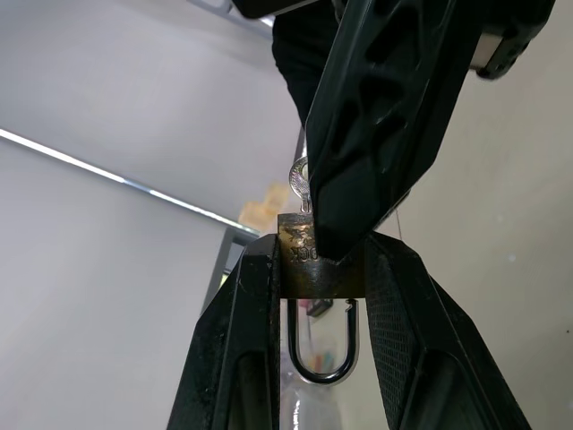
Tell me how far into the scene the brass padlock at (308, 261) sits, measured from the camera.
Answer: about 92 millimetres
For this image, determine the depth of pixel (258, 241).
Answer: about 88 millimetres
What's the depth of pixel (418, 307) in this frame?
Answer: about 63 millimetres
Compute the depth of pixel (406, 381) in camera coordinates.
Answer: about 62 millimetres
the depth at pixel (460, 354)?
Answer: about 57 millimetres
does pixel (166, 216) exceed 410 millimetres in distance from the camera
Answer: yes
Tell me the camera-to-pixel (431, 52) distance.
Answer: about 62 millimetres
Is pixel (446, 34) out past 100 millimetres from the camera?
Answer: no
